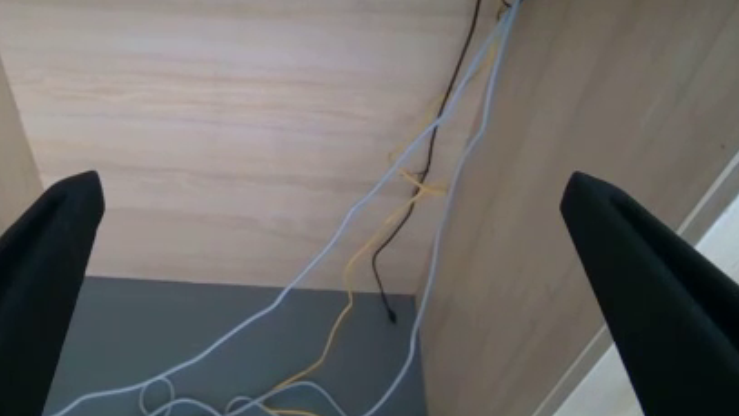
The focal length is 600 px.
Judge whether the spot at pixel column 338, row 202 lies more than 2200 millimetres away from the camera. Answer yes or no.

No.

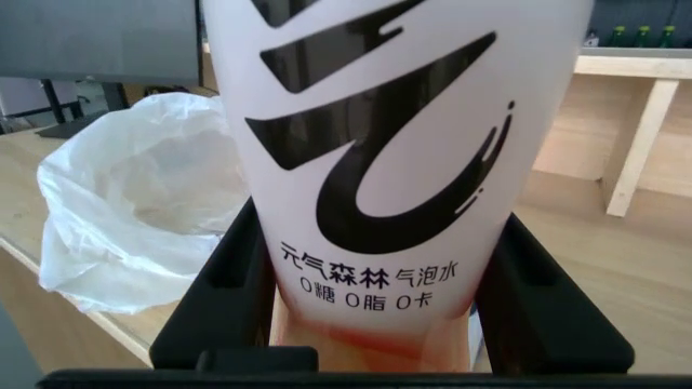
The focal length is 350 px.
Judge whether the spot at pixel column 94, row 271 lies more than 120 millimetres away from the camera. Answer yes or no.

Yes.

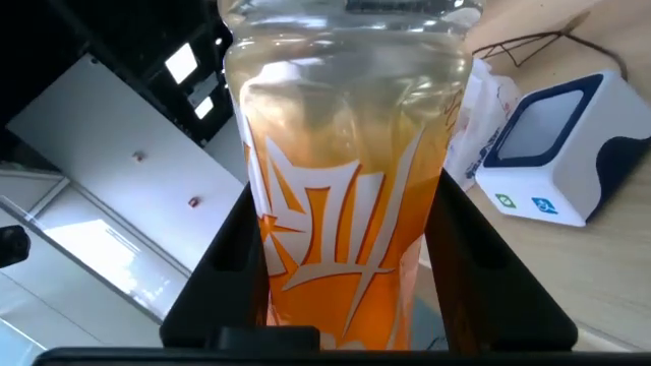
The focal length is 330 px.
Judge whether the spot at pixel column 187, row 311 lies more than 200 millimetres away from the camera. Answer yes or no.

No.

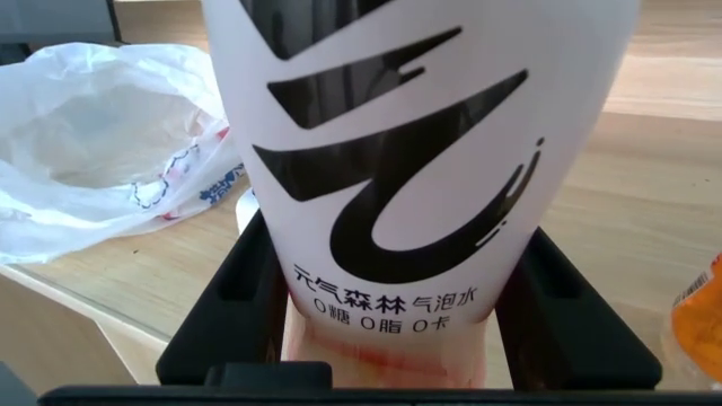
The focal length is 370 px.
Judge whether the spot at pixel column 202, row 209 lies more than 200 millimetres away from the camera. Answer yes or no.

Yes.

